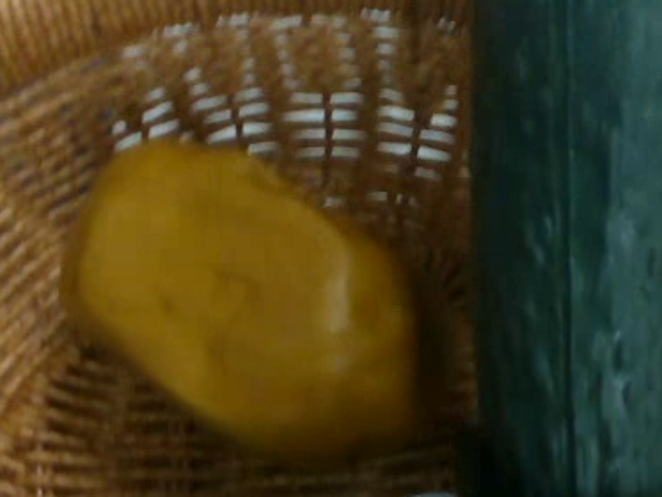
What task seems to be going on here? It looks like items are being put into or taken out of a woven basket, though the exact step isn't clear.
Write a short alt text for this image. Yellow oblong item in a woven basket beside a dark green object.
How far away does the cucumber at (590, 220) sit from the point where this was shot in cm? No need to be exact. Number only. 14
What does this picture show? A blurry close-up shows a yellow, rounded oblong item in a brown woven basket, with a long dark green object, likely a cucumber, along the right side.
